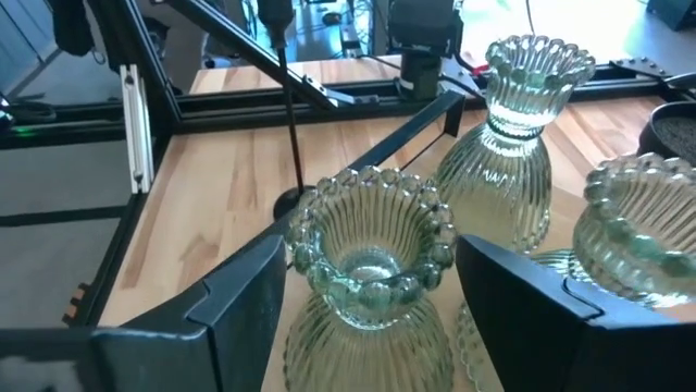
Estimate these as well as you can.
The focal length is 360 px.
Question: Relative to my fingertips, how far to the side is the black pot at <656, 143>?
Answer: right: 27cm

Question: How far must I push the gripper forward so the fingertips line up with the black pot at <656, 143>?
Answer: 22cm

